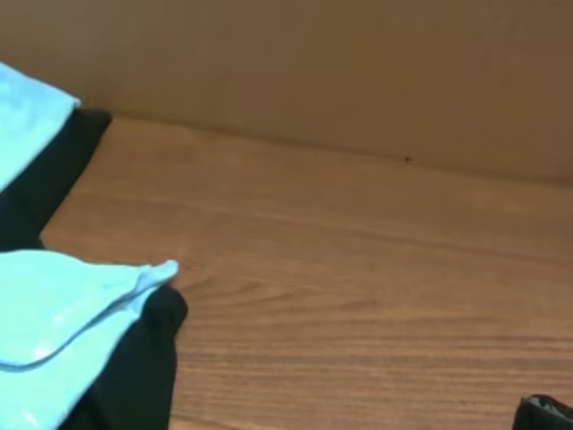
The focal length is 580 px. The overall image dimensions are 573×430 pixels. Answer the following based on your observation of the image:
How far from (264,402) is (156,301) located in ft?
0.283

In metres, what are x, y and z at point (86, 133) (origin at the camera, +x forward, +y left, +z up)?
(0.536, 0.189, 0.077)

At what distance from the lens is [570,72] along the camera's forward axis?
1.904ft

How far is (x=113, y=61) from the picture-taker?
22.37 inches

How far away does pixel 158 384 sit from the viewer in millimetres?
298

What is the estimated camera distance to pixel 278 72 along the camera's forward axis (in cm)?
57.6

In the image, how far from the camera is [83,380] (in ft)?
0.921

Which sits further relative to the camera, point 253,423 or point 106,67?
point 106,67

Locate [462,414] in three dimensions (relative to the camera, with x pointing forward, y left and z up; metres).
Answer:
(0.335, -0.098, -0.112)

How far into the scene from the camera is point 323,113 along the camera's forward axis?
604 mm

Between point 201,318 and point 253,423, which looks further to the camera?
point 201,318

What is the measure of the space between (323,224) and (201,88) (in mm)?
204

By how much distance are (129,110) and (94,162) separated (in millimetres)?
112

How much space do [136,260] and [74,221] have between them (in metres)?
0.066

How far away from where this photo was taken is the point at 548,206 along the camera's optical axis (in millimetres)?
601

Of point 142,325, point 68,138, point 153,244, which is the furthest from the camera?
point 68,138

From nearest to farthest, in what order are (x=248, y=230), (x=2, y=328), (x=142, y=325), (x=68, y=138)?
(x=2, y=328), (x=142, y=325), (x=248, y=230), (x=68, y=138)

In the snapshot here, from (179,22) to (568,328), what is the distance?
416mm

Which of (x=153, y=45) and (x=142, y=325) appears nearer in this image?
(x=142, y=325)

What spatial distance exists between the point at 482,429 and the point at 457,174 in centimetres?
34.6

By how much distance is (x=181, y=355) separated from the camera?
0.331 meters

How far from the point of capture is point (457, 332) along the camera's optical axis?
1.308 feet

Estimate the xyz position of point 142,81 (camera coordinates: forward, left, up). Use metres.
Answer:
(0.580, 0.147, 0.136)
